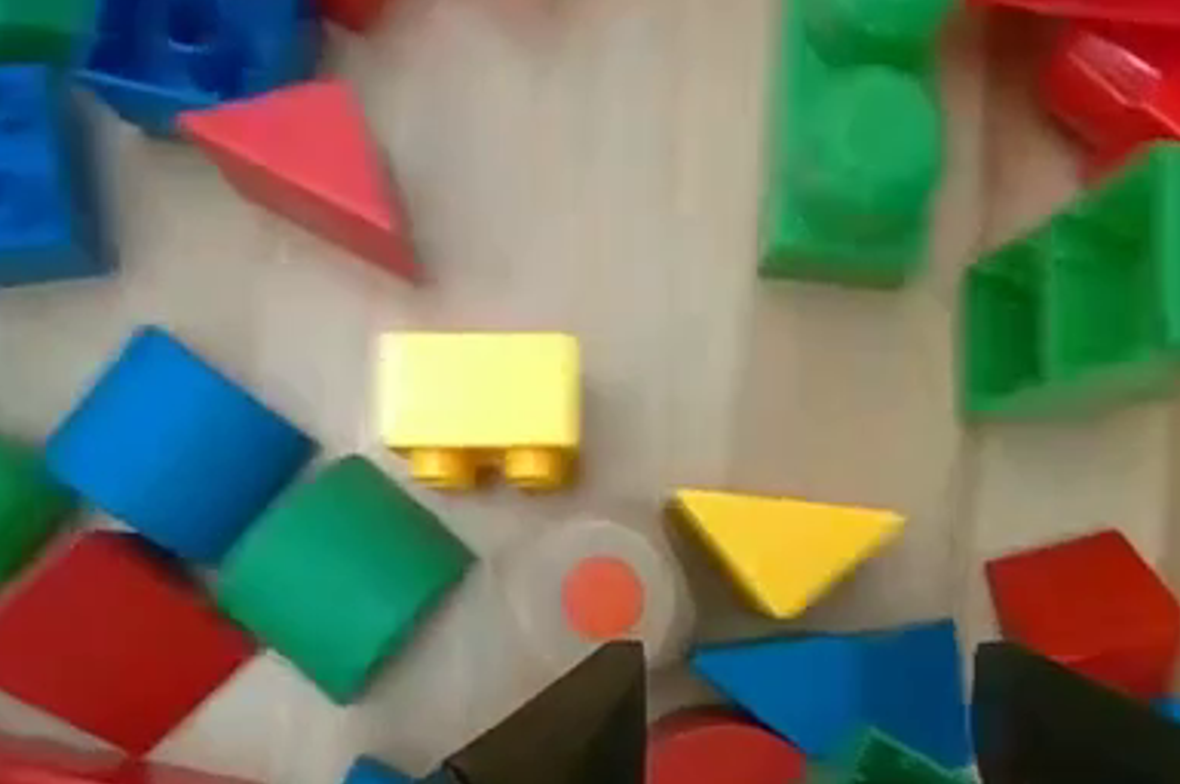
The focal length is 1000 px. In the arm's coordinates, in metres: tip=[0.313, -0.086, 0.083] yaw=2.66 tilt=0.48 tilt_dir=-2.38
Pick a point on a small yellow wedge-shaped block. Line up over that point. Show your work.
Small yellow wedge-shaped block: pixel (783, 543)
Spot straight below the gripper: (717, 680)
Offset right in the image ~ 0.011 m
Offset up in the image ~ 0.024 m
Image right, in the arm's axes = (cos(yaw), sin(yaw)) = (cos(2.66), sin(2.66)) = (-0.886, 0.463)
Image up, in the arm's axes = (-sin(yaw), cos(yaw)) = (-0.463, -0.886)
Move = offset right * image right + offset up * image up = 0.011 * (-0.886, 0.463) + 0.024 * (-0.463, -0.886) = (-0.021, -0.016) m
New position = tip + move = (0.313, -0.086) + (-0.021, -0.016) = (0.292, -0.102) m
Length of the move = sqrt((-0.021)**2 + (-0.016)**2) = 0.026 m
Lined up before the move (within 0.02 m)? 0.026 >= 0.02, so no
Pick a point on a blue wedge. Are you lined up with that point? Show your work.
Blue wedge: pixel (838, 687)
Spot straight below the gripper: (717, 680)
Offset right in the image ~ 0.021 m
Offset up in the image ~ -0.001 m
Image right, in the arm's axes = (cos(yaw), sin(yaw)) = (cos(2.66), sin(2.66)) = (-0.886, 0.463)
Image up, in the arm's axes = (-sin(yaw), cos(yaw)) = (-0.463, -0.886)
Move = offset right * image right + offset up * image up = 0.021 * (-0.886, 0.463) + (-0.001) * (-0.463, -0.886) = (-0.018, 0.011) m
New position = tip + move = (0.313, -0.086) + (-0.018, 0.011) = (0.295, -0.075) m
Length of the move = sqrt((-0.018)**2 + 0.011**2) = 0.021 m
Lined up (within 0.02 m)? 0.021 >= 0.02, so no
